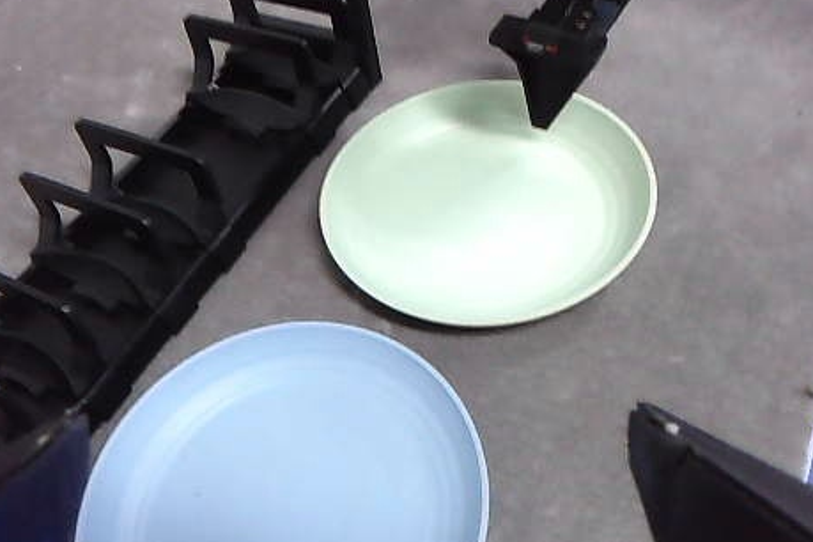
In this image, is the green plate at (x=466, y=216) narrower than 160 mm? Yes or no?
No.
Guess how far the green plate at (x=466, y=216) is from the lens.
About 0.501 m from the camera.
